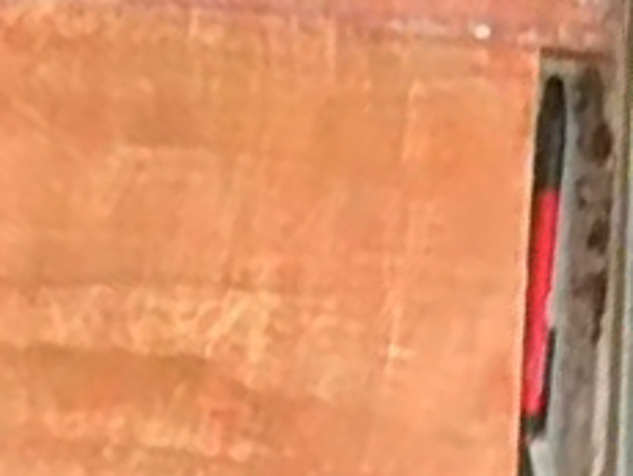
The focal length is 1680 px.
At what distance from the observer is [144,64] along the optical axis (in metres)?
0.627

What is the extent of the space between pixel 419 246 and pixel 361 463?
81 millimetres

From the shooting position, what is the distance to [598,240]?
0.626 metres

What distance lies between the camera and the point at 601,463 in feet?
1.953

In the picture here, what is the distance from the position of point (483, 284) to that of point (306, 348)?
0.067 m

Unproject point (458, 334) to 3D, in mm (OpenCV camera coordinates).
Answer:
(50, 34, 594)

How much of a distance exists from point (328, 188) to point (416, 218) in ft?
0.111

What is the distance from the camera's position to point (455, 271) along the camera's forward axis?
60.1 centimetres

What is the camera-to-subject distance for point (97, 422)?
58.5 centimetres

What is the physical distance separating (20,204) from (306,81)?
115 millimetres

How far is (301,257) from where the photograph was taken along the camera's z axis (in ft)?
1.984

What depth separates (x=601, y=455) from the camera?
597 millimetres

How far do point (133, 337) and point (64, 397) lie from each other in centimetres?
3.2

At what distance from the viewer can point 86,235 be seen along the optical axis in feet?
1.999

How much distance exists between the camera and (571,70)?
637mm

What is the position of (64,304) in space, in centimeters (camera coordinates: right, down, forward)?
(-8.9, 2.3, 59.6)

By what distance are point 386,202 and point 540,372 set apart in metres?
0.082

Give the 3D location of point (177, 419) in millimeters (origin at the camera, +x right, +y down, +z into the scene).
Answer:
(-48, 63, 587)
